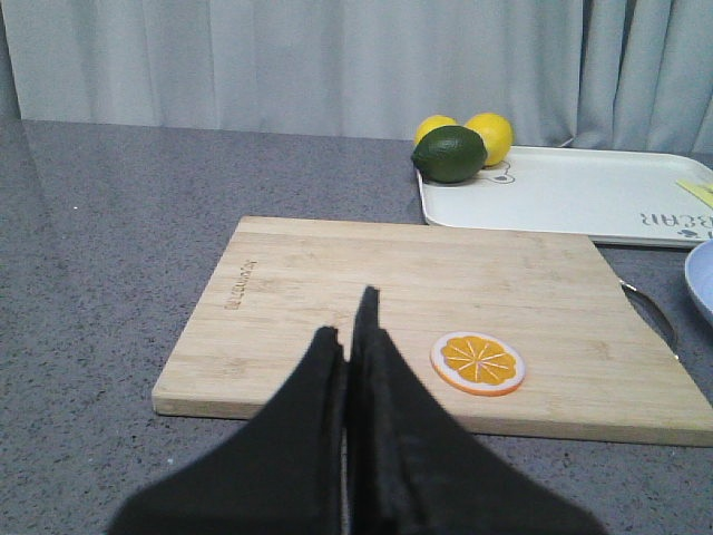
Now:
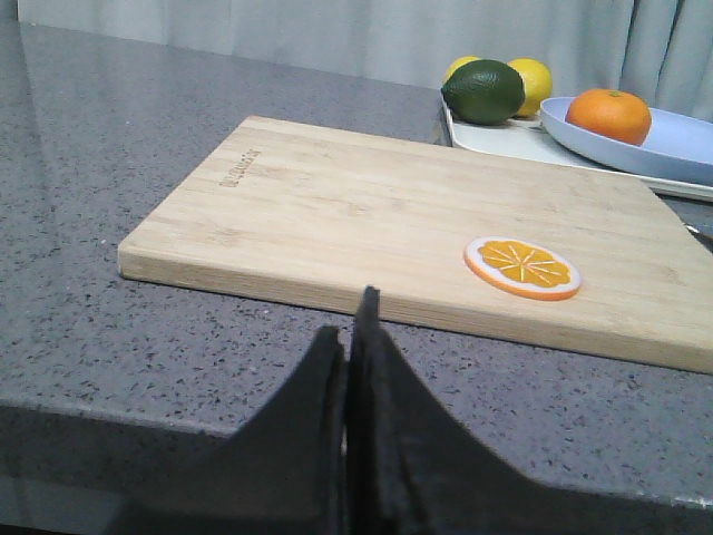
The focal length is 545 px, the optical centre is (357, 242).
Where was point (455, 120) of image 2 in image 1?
[427, 183]
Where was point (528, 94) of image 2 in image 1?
[490, 149]
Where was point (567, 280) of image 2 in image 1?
[513, 373]
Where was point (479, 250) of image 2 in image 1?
[442, 350]
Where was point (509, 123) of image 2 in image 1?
[477, 175]
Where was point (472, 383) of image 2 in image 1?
hidden
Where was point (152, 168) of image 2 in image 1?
[166, 288]
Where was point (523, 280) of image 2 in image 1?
[476, 379]
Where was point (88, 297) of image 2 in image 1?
[134, 438]
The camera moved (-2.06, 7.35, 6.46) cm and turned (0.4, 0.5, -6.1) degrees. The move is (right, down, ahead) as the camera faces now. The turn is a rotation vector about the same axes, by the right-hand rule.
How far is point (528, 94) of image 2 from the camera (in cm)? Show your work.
Same point in image 1: (490, 149)
Lens distortion: small
Corrected for the turn = (490, 149) rotated by (-0.4, -0.5, 6.1) degrees = (494, 167)
Shift in y = 167 − 94 = 73 px
Pixels from centre = 167 − 242 = -75 px
Depth = (focal length × move down − pixels from centre × move ahead) ÷ shift = (545 × 7.35 − (-75) × 6.46) ÷ 73 = (4005.75 − (-484.5)) ÷ 73 = 4490.25 ÷ 73 = 61.5 cm
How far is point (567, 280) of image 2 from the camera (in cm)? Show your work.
Same point in image 1: (513, 373)
Lens distortion: small
Corrected for the turn = (513, 373) rotated by (-0.4, -0.5, 6.1) degrees = (493, 392)
Shift in y = 392 − 280 = 112 px
Pixels from centre = 392 − 242 = 150 px
Depth = (focal length × move down − pixels from centre × move ahead) ÷ shift = (545 × 7.35 − 150 × 6.46) ÷ 112 = (4005.75 − 969) ÷ 112 = 3036.75 ÷ 112 = 27.1 cm
